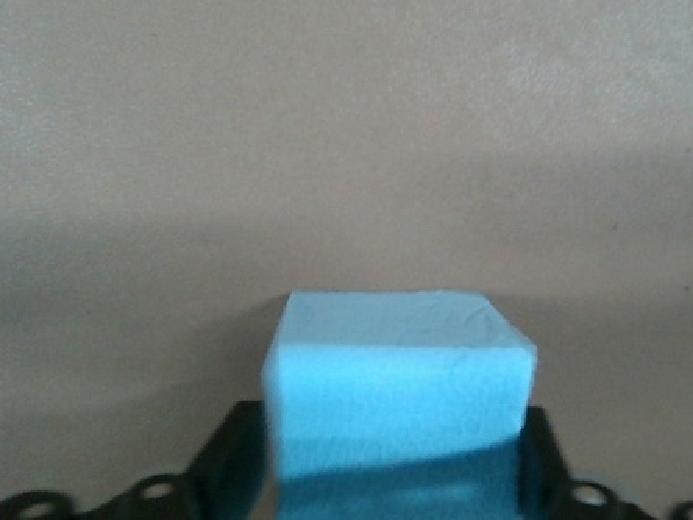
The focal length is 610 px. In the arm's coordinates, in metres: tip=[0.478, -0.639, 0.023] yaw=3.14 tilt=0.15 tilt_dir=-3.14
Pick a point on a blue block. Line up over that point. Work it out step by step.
Blue block: at (397, 447)
Where the gripper would land: (389, 455)
Error right in the image: about 0.000 m
Error up in the image: about 0.013 m
Image right, in the arm's axes = (cos(yaw), sin(yaw)) = (cos(3.14), sin(3.14)) = (-1.000, 0.002)
Image up, in the arm's axes = (-sin(yaw), cos(yaw)) = (-0.002, -1.000)
Move = error right * image right + error up * image up = 0.000 * (-1.000, 0.002) + 0.013 * (-0.002, -1.000) = (0.000, -0.013) m
New position = tip + move = (0.478, -0.639) + (0.000, -0.013) = (0.478, -0.652) m
Distance to move = sqrt(0.000^2 + (-0.013)^2) = 0.013 m
Already lined up (within 0.02 m)? 0.013 < 0.02, so yes
